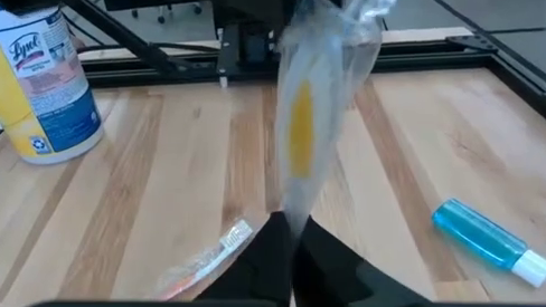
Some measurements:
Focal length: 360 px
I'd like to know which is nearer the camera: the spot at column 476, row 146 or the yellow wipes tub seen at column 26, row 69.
the yellow wipes tub seen at column 26, row 69
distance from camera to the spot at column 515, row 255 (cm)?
29.2 cm
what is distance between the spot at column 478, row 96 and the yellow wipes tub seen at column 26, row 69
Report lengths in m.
0.565 m
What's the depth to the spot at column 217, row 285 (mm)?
63 mm
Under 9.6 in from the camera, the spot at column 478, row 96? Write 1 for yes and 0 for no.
0
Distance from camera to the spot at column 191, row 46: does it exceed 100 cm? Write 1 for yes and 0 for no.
0
